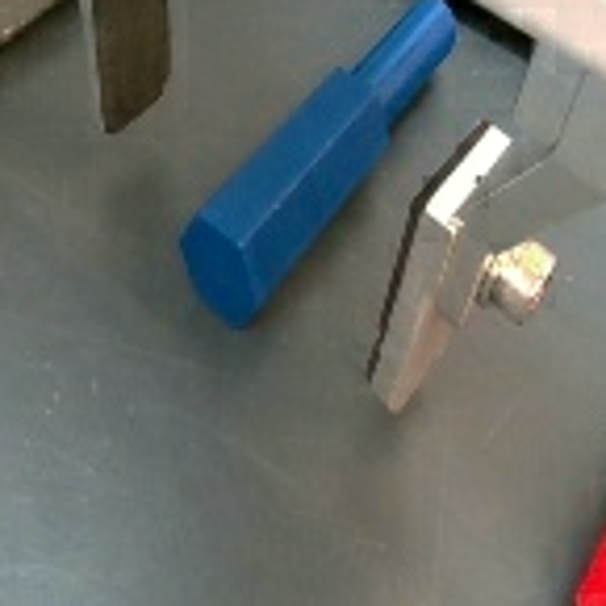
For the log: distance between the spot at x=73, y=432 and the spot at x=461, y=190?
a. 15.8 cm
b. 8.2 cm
b. 8.2 cm
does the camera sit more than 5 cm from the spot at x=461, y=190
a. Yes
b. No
a. Yes
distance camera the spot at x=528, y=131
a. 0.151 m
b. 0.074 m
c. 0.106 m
c. 0.106 m
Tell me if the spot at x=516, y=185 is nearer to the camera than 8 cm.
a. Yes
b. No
b. No
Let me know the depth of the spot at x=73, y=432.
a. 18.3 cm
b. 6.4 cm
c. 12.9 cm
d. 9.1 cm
c. 12.9 cm
